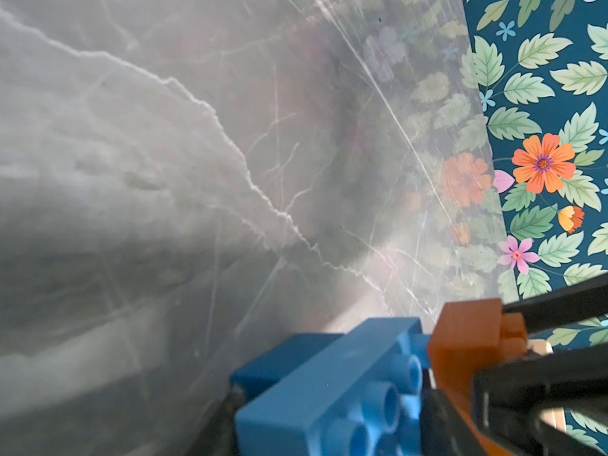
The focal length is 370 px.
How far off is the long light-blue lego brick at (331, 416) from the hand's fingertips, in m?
Approximately 0.029 m.
